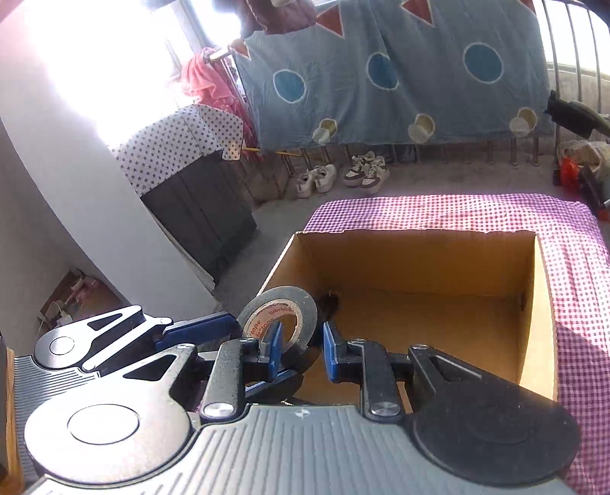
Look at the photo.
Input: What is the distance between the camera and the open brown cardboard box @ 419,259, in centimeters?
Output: 30.4 cm
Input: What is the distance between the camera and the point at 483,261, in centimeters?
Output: 26.1 cm
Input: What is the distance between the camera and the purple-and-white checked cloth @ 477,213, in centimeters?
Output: 41.2 cm
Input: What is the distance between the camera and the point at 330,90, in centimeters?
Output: 129.0 cm
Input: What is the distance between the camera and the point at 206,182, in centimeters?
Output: 115.7 cm
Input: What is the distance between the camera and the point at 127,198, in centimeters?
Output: 80.1 cm
